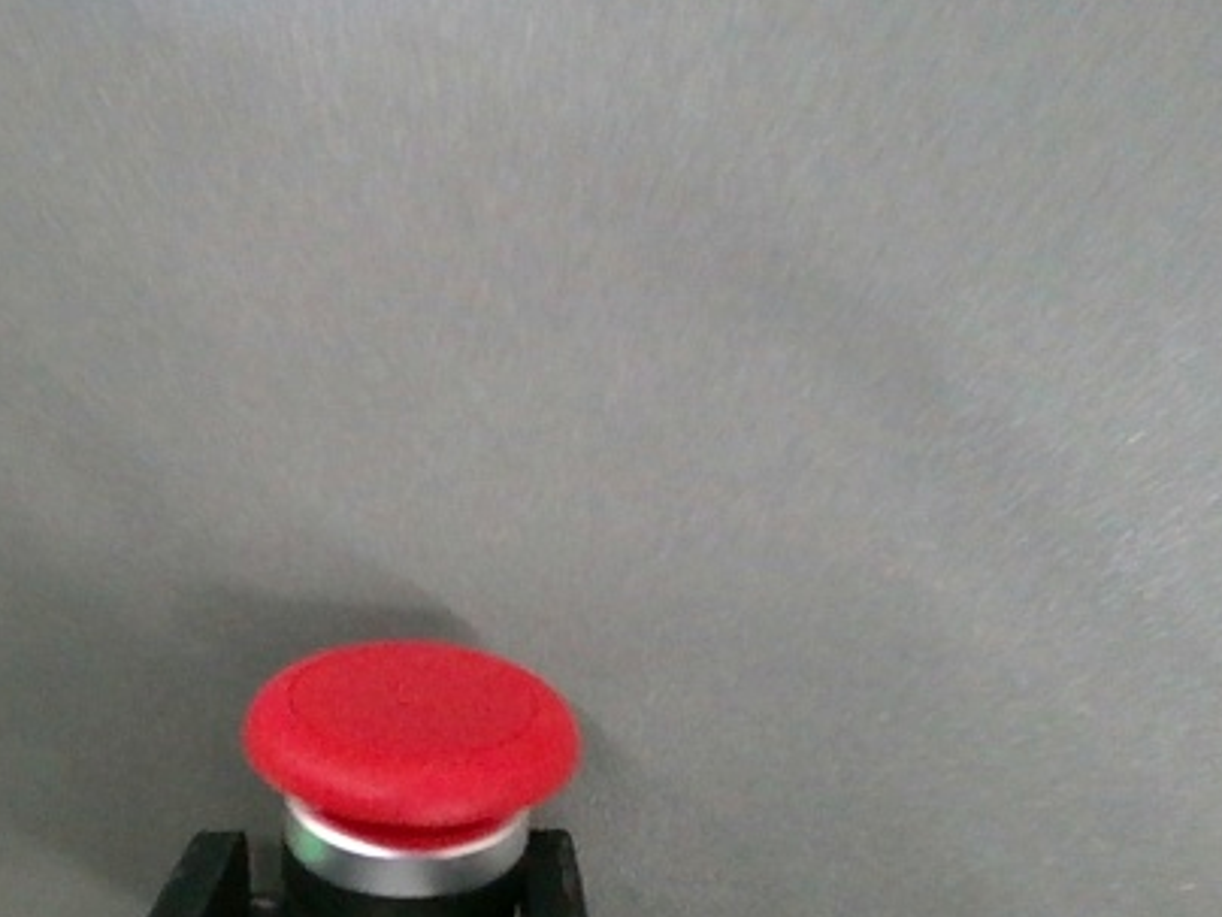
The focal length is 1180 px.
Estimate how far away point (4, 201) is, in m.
0.154
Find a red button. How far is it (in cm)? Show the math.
Pixel: (418, 742)
Edge pixels: (246, 746), (579, 746)
Size in the image = 579 − 246 = 333 px
Real size ≈ 3.9 cm
Depth = focal length × real size / size in the image = 1180 × 3.9 / 333 = 13.8 cm
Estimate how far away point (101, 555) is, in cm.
16.3
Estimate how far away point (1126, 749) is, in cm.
16.1
